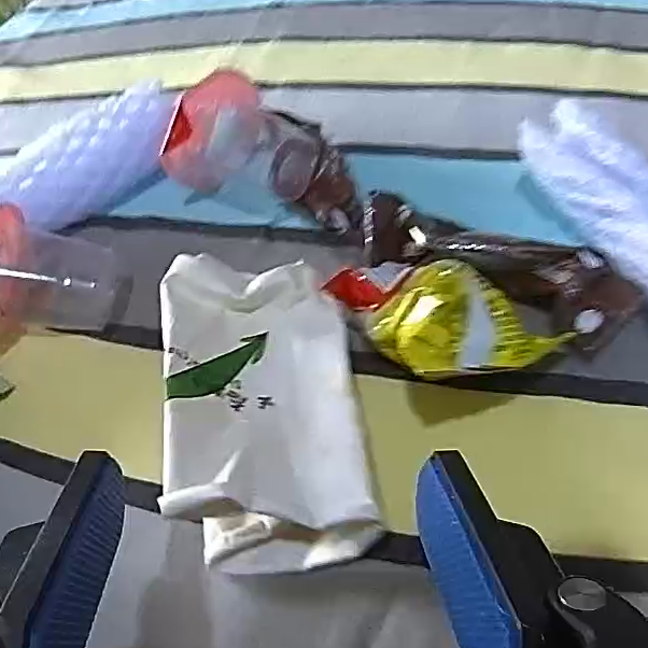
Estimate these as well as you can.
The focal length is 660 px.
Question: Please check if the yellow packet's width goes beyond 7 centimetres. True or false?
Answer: False

